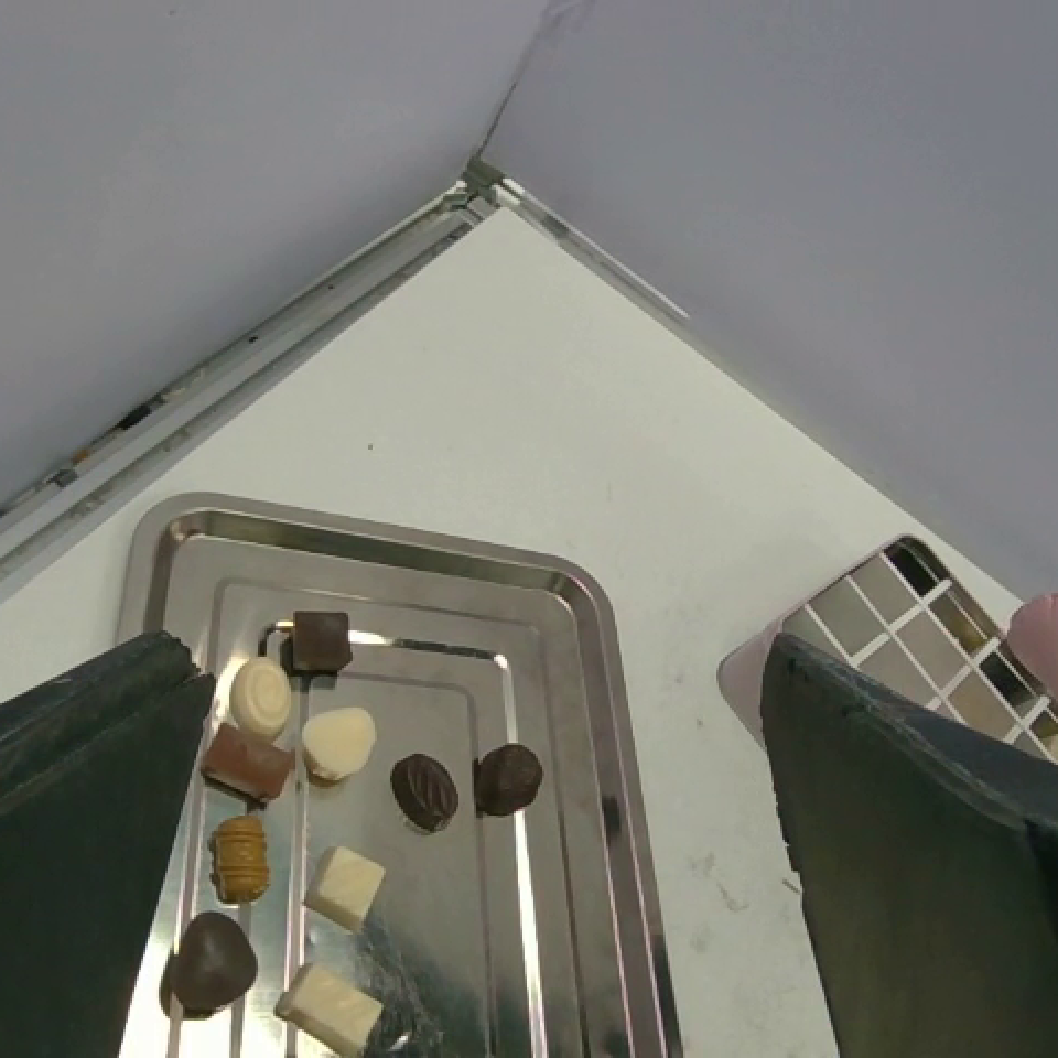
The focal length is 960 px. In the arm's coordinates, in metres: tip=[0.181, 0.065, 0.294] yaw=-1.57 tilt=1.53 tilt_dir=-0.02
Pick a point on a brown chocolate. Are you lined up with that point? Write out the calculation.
Brown chocolate: pixel (422, 781)
Spot straight below the gripper: (187, 992)
Error right in the picture ≈ 0.086 m
Error up in the picture ≈ 0.098 m
Picture right, in the arm's axes = (cos(yaw), sin(yaw)) = (cos(-1.57), sin(-1.57)) = (0.001, -1.000)
Picture up, in the arm's axes = (-sin(yaw), cos(yaw)) = (1.000, 0.001)
Move = error right · picture right + error up · picture up = 0.086 · (0.001, -1.000) + 0.098 · (1.000, 0.001) = (0.098, -0.086) m
Target = tip + move = (0.181, 0.065) + (0.098, -0.086) = (0.279, -0.021) m
Length of the move = √(0.098² + (-0.086)²) = 0.130 m
Lined up (within 0.02 m)? 0.130 ≥ 0.02, so no
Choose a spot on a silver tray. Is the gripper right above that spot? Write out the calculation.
Silver tray: pixel (505, 953)
Spot straight below the gripper: (187, 992)
Error right in the picture ≈ 0.135 m
Error up in the picture ≈ 0.031 m
Picture right, in the arm's axes = (cos(yaw), sin(yaw)) = (cos(-1.57), sin(-1.57)) = (0.001, -1.000)
Picture up, in the arm's axes = (-sin(yaw), cos(yaw)) = (1.000, 0.001)
Move = error right · picture right + error up · picture up = 0.135 · (0.001, -1.000) + 0.031 · (1.000, 0.001) = (0.031, -0.135) m
Target = tip + move = (0.181, 0.065) + (0.031, -0.135) = (0.212, -0.070) m
Length of the move = √(0.031² + (-0.135)²) = 0.139 m
Lined up (within 0.02 m)? 0.139 ≥ 0.02, so no
